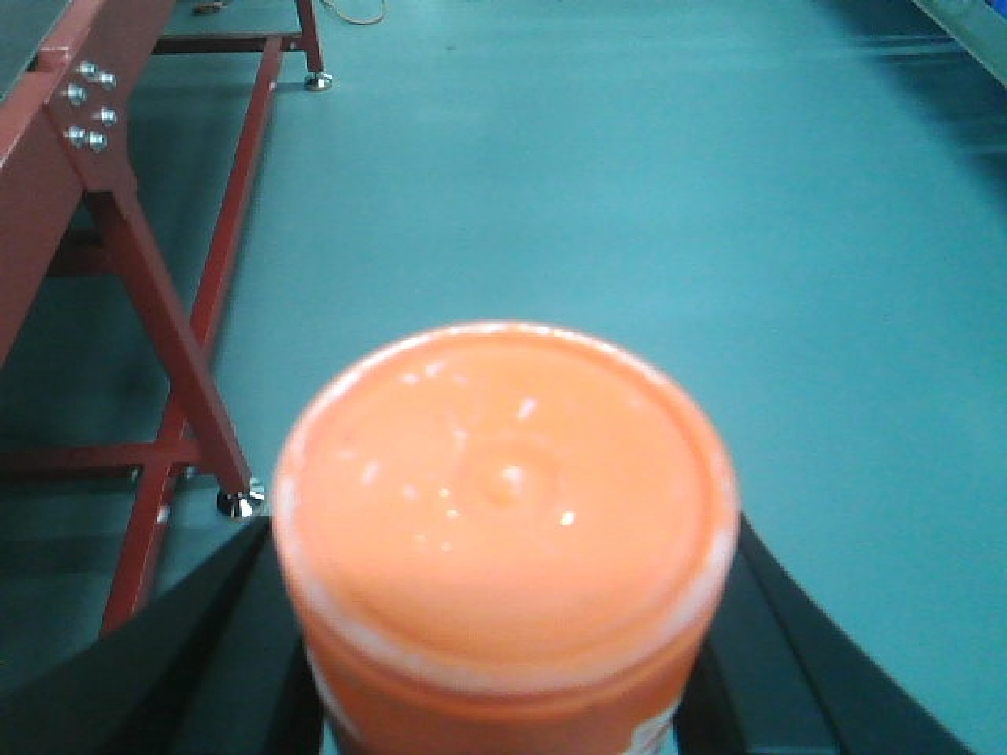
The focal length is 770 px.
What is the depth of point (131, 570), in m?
1.152
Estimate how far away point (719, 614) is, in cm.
10.0
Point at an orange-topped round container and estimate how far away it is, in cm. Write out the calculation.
Position in the image: (505, 519)
Edge pixels: (277, 538), (734, 538)
Size in the image = 734 − 277 = 457 px
Physical size ≈ 5.5 cm
Distance = focal length × physical size ÷ size in the image = 770 × 5.5 ÷ 457 = 9.3 cm
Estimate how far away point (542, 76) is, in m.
2.246
